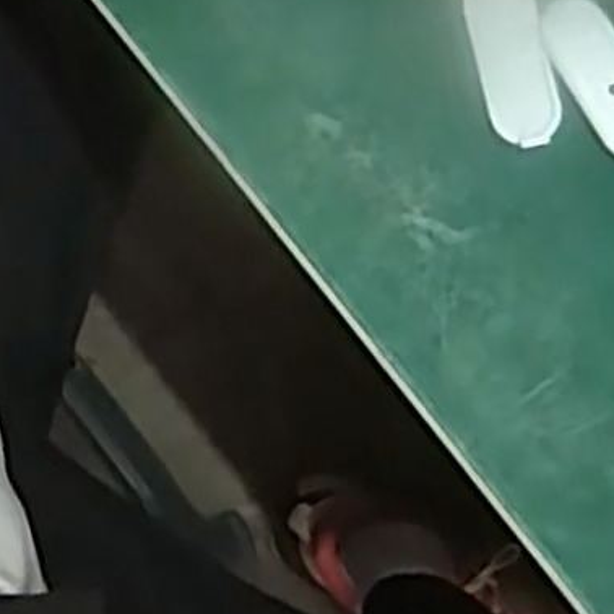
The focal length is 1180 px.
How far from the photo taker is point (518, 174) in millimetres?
314

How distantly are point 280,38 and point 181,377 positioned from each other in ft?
2.501

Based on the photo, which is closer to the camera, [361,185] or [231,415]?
[361,185]

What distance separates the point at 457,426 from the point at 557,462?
1.09 inches

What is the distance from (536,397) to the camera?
12.32 inches

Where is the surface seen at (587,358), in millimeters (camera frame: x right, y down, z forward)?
(74, 13, 314)

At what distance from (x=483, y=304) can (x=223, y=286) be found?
2.390 feet

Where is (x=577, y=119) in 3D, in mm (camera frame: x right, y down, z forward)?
(73, -51, 314)

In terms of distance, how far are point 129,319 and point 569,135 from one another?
2.526ft

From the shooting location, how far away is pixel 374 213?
0.316m

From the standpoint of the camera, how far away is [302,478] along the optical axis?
105.5 cm

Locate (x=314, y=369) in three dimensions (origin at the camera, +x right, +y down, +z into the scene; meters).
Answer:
(0.007, 0.053, 1.041)

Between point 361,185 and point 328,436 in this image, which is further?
point 328,436

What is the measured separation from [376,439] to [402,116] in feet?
2.435

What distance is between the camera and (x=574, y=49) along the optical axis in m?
0.315

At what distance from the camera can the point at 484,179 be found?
31.5cm

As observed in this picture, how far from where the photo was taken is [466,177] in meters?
0.315

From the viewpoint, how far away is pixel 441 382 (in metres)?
0.313

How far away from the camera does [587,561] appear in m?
0.311
